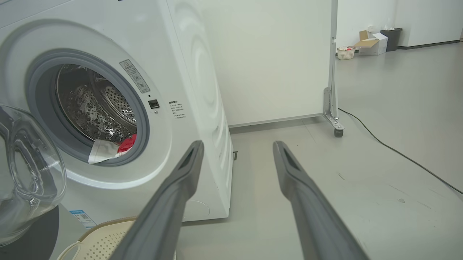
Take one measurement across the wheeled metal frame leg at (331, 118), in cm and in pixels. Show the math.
Real size ≈ 25.4 cm
Edges: (323, 93), (338, 136)
Size in the image = √((338 - 323)² + (136 - 93)²) = 46 px
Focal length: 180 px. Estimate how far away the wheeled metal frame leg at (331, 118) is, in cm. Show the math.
Distance from the camera = focal length × real size / size in the image = 180 × 25.4 / 46 = 99.4 cm
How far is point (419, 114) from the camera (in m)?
0.965
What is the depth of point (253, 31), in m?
0.811
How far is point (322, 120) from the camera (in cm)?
113.6
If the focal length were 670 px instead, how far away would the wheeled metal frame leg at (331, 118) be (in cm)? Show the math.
Distance from the camera = focal length × real size / size in the image = 670 × 25.4 / 46 = 370.0 cm
